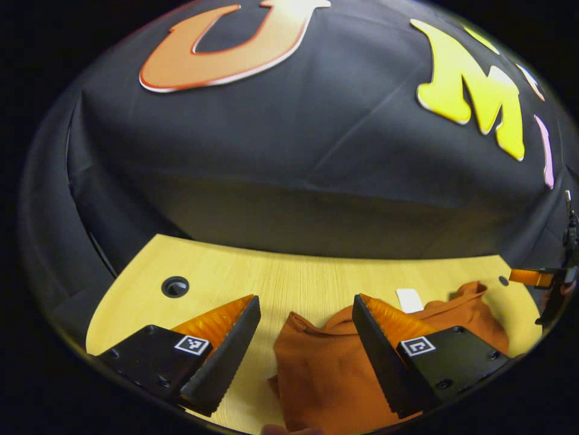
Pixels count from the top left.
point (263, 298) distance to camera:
0.313 m
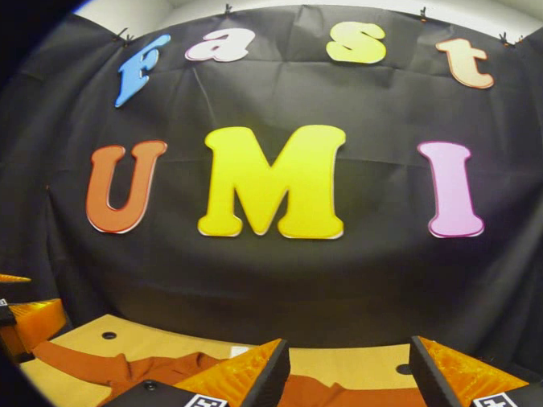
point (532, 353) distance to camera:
0.346 m
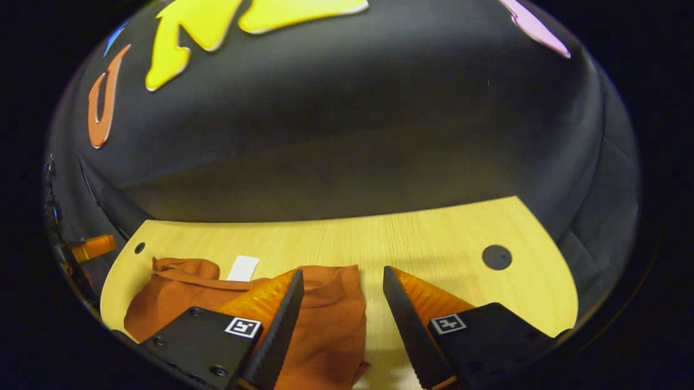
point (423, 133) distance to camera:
0.239 m
